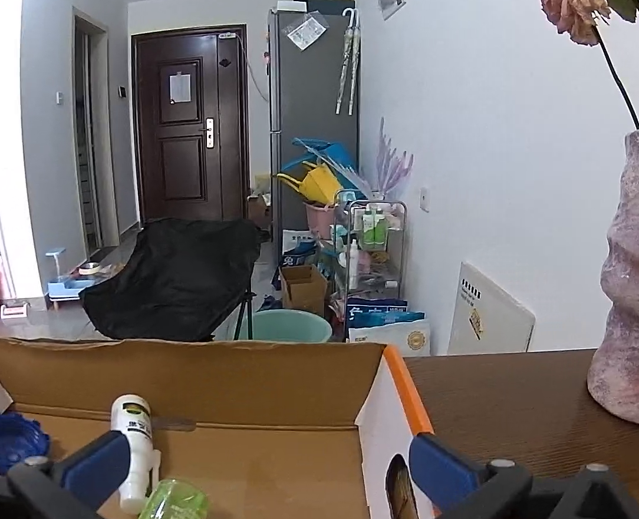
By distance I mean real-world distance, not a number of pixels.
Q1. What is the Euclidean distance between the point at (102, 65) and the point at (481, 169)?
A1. 11.4 ft

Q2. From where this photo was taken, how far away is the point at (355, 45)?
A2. 8.4 ft

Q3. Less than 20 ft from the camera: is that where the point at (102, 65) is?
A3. yep

